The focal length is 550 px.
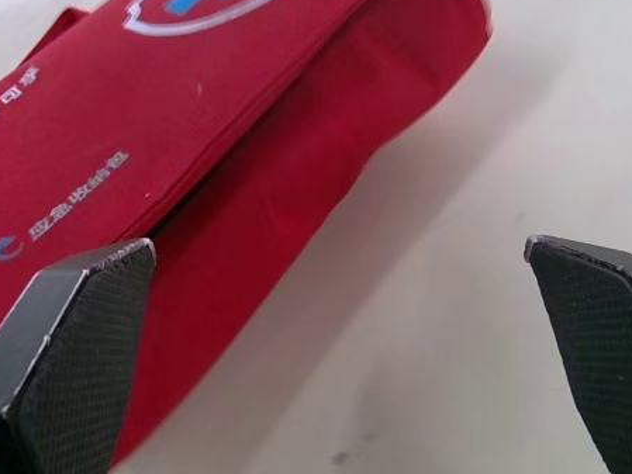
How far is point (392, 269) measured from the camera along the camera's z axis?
0.172 m

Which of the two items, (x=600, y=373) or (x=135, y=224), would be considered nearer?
(x=600, y=373)

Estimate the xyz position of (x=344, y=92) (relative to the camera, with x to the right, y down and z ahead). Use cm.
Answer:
(0.8, -4.3, 16.3)

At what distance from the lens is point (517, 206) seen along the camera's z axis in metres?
0.175

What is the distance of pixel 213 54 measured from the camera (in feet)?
0.532

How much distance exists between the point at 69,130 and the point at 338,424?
4.76 inches

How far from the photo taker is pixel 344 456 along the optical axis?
14.2 centimetres

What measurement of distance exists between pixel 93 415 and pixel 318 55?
124 millimetres

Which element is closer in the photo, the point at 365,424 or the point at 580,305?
the point at 580,305

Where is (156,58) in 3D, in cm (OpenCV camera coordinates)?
(-5.1, -5.8, 17.2)

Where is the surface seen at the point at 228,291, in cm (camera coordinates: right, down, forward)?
(-2.4, 1.4, 14.6)

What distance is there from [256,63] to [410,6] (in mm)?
56

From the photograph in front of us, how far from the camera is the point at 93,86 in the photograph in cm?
17.7

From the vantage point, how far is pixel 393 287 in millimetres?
168

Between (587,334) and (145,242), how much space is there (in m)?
0.075

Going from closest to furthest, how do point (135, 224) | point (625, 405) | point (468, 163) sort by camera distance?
point (625, 405)
point (135, 224)
point (468, 163)

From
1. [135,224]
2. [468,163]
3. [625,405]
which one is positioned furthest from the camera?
[468,163]

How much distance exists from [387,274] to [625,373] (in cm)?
9.6

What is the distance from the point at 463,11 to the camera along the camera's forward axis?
7.01 inches

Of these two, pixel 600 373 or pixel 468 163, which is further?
pixel 468 163

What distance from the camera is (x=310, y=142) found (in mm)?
156

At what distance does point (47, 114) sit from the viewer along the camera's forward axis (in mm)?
179

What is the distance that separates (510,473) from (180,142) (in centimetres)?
11.2
